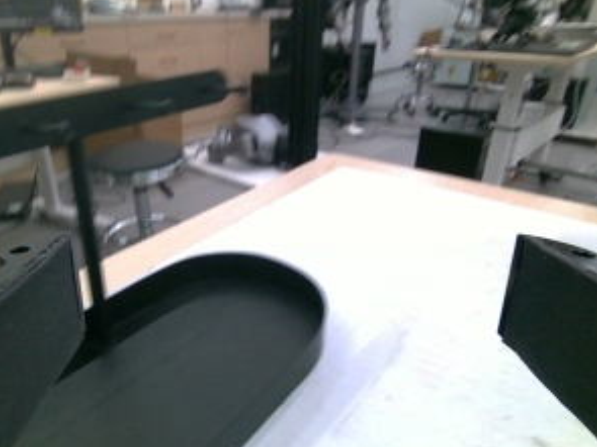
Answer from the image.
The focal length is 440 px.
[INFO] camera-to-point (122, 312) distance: 0.3 m
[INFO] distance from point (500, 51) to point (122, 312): 2.1 m
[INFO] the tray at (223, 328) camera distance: 0.4 m
